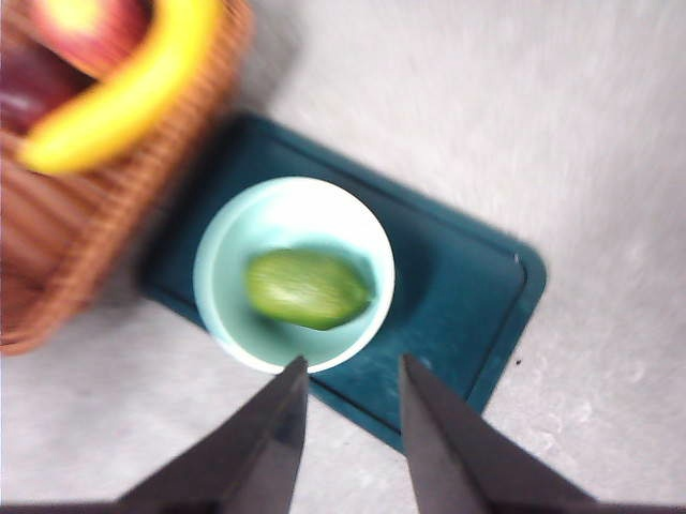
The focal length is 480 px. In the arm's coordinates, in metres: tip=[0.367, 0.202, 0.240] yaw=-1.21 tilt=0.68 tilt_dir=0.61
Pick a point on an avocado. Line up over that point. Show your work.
Avocado: pixel (310, 287)
Where the gripper would land: (409, 387)
Gap right in the picture ≈ -0.055 m
Gap up in the picture ≈ 0.056 m
Picture right, in the arm's axes = (cos(yaw), sin(yaw)) = (cos(-1.21), sin(-1.21)) = (0.353, -0.936)
Picture up, in the arm's axes = (-sin(yaw), cos(yaw)) = (0.936, 0.353)
Move = gap right × picture right + gap up × picture up = -0.055 × (0.353, -0.936) + 0.056 × (0.936, 0.353) = (0.033, 0.071) m
Goal = tip + move = (0.367, 0.202) + (0.033, 0.071) = (0.400, 0.273) m
Distance to move = √(0.033² + 0.071²) = 0.078 m
Already lined up (within 0.02 m)? 0.078 ≥ 0.02, so no
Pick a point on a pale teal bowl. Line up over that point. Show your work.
Pale teal bowl: pixel (214, 268)
Where the gripper would land: (409, 387)
Gap right in the picture ≈ -0.117 m
Gap up in the picture ≈ 0.070 m
Picture right, in the arm's axes = (cos(yaw), sin(yaw)) = (cos(-1.21), sin(-1.21)) = (0.353, -0.936)
Picture up, in the arm's axes = (-sin(yaw), cos(yaw)) = (0.936, 0.353)
Move = gap right × picture right + gap up × picture up = -0.117 × (0.353, -0.936) + 0.070 × (0.936, 0.353) = (0.024, 0.134) m
Goal = tip + move = (0.367, 0.202) + (0.024, 0.134) = (0.391, 0.336) m
Distance to move = √(0.024² + 0.134²) = 0.136 m
Already lined up (within 0.02 m)? 0.136 ≥ 0.02, so no
